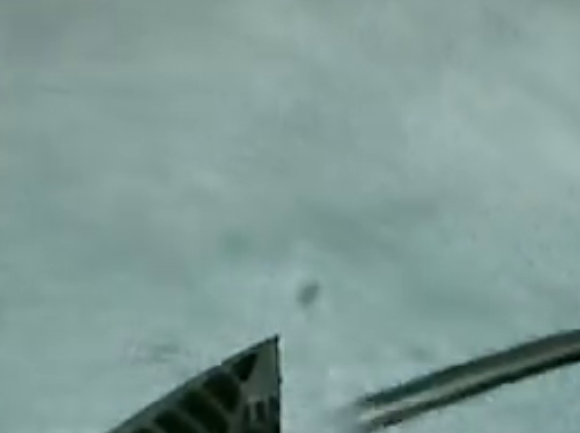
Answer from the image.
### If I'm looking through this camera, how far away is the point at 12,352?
Roughly 256 mm.

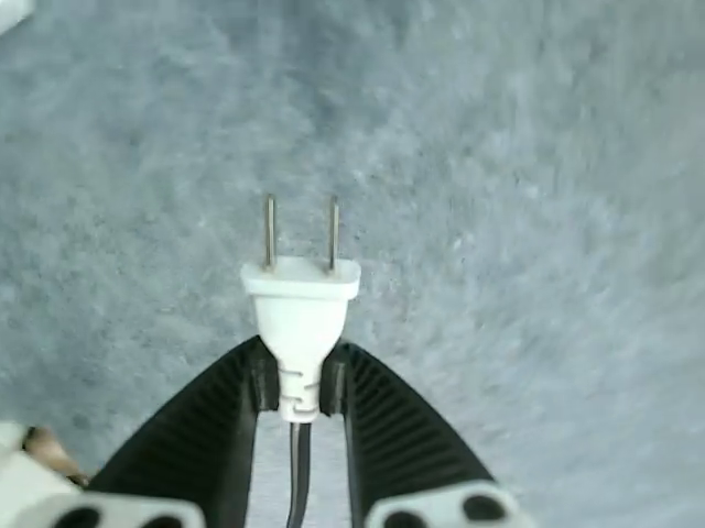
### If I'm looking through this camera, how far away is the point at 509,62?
Roughly 185 mm.

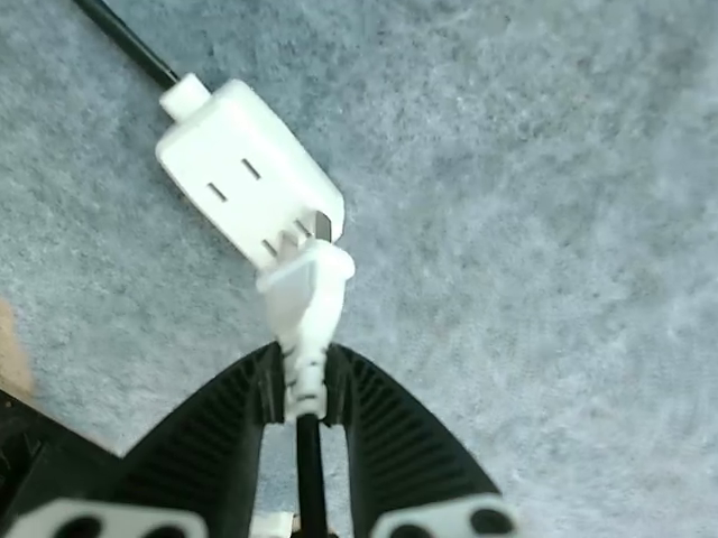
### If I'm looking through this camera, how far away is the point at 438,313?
Roughly 188 mm.

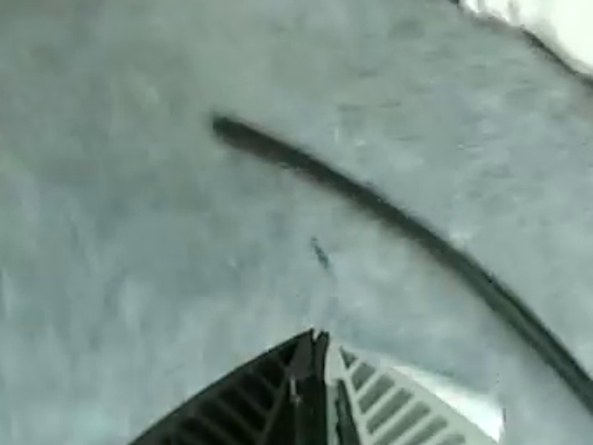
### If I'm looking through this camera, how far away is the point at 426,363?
Roughly 159 mm.

